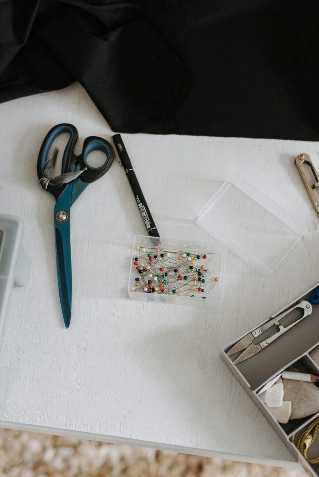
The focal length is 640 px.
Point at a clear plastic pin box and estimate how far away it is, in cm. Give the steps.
Location: (177, 271)
Endpoints: (131, 267), (223, 275)
Apparent size = sqrt((223 - 131)^2 + (275 - 267)^2) = 92 px
True size ≈ 10.8 cm
Depth = focal length * true size / apparent size = 640 * 10.8 / 92 = 75.1 cm
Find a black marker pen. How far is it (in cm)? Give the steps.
Location: (135, 186)
Endpoints: (115, 134), (154, 236)
Apparent size = sqrt((154 - 115)^2 + (236 - 134)^2) = 109 px
True size ≈ 13.3 cm
Depth = focal length * true size / apparent size = 640 * 13.3 / 109 = 78.1 cm
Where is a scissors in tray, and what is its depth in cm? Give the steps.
Location: (258, 331)
Endpoints: (227, 355), (310, 303)
Apparent size = sqrt((310 - 227)^2 + (355 - 303)^2) = 98 px
True size ≈ 10.8 cm
Depth = focal length * true size / apparent size = 640 * 10.8 / 98 = 70.5 cm
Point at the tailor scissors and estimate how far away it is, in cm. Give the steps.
Location: (68, 196)
Endpoints: (65, 327), (74, 126)
Apparent size = sqrt((74 - 65)^2 + (327 - 126)^2) = 201 px
True size ≈ 24.1 cm
Depth = focal length * true size / apparent size = 640 * 24.1 / 201 = 76.7 cm
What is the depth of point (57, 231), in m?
0.752
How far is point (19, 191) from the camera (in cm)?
78.4
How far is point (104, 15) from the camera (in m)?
0.820
